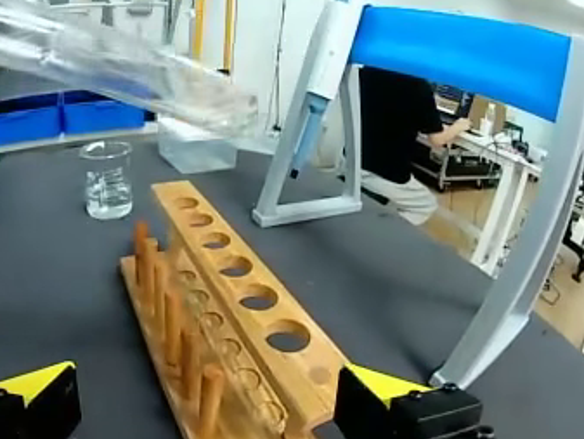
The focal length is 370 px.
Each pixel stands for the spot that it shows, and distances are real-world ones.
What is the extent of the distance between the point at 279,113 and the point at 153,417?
274.2 cm

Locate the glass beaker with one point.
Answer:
[108, 179]

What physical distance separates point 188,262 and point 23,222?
0.24m

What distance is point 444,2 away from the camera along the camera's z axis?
3299 millimetres

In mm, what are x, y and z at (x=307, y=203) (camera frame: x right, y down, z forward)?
(21, -21, 485)

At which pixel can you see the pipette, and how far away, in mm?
[324,54], 330 mm

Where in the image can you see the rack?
(231, 340)

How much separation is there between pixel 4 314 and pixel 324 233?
359 mm

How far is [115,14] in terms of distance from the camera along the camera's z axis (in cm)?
139.9

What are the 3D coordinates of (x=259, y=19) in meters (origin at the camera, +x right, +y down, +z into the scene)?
(-0.167, -1.422, 2.337)

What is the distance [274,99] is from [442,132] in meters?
1.43

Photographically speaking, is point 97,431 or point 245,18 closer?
point 97,431

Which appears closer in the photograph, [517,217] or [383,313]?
[383,313]

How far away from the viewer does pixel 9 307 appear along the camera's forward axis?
237 millimetres

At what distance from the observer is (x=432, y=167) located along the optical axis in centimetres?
320.9

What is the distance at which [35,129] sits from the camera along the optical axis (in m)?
1.37

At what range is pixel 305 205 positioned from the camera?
1.576 feet

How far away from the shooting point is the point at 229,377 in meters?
0.22

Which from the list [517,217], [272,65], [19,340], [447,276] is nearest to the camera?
[19,340]

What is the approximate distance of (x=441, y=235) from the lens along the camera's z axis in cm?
238.2
